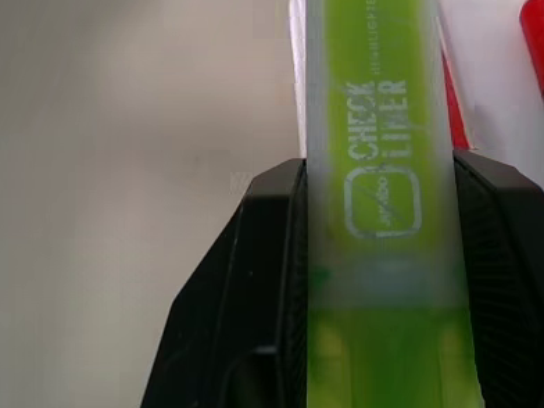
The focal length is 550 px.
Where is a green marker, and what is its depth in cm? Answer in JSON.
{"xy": [392, 378], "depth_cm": 7.8}
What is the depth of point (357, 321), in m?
0.080
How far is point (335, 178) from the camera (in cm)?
8.8
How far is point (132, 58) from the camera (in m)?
0.164
